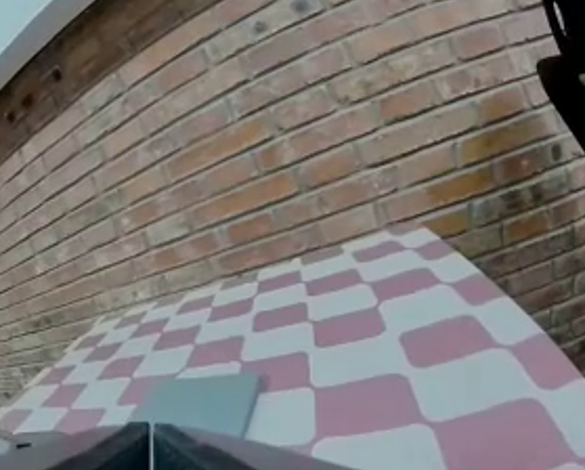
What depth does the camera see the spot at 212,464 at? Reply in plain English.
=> The spot at 212,464 has a depth from the camera of 6.7 cm.
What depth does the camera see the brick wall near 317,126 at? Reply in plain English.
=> The brick wall near 317,126 has a depth from the camera of 62.1 cm.
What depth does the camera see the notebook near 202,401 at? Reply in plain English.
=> The notebook near 202,401 has a depth from the camera of 30.9 cm.
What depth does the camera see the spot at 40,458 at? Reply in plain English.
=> The spot at 40,458 has a depth from the camera of 5.0 cm.
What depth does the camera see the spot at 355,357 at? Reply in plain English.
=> The spot at 355,357 has a depth from the camera of 34.1 cm.
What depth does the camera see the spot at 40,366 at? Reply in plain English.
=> The spot at 40,366 has a depth from the camera of 81.2 cm.
